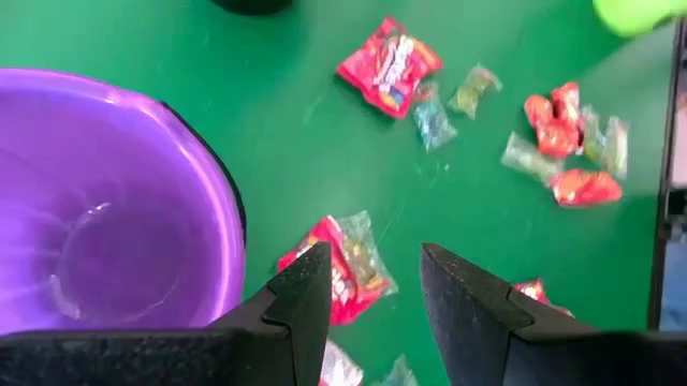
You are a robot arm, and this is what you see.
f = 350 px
- If the camera were centred on the purple cup at [122, 256] and should pan to centre the orange-red candy wrapper at [384, 69], which pan direction would be an error, right or left?
- left
- If I drag the orange-red candy wrapper at [384, 69] straight away from the purple cup at [122, 256], which way does it move in the image, left or right?
- right
